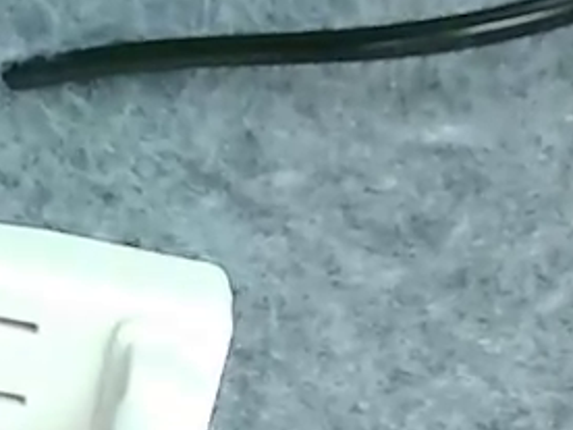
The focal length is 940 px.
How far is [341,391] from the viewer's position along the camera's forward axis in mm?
162

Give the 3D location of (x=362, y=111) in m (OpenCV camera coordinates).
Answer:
(0.011, -0.015, 0.143)

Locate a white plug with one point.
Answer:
(165, 364)

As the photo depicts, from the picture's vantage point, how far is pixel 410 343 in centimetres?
15.9

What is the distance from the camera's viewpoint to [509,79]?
0.467 feet

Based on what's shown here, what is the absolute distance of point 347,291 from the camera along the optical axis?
15.5 cm

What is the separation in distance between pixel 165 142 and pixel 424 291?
49mm

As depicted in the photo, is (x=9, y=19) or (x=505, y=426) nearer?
(x=9, y=19)

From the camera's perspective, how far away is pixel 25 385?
5.92 inches

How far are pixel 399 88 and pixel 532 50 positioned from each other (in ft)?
0.064

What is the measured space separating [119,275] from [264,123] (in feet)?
0.107

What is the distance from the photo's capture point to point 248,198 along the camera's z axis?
14.8 cm

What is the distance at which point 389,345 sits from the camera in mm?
159

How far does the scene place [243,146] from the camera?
14.4 centimetres

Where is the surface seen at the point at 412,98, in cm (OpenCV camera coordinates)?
(1.8, -1.7, 14.3)

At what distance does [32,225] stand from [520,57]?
3.10 inches
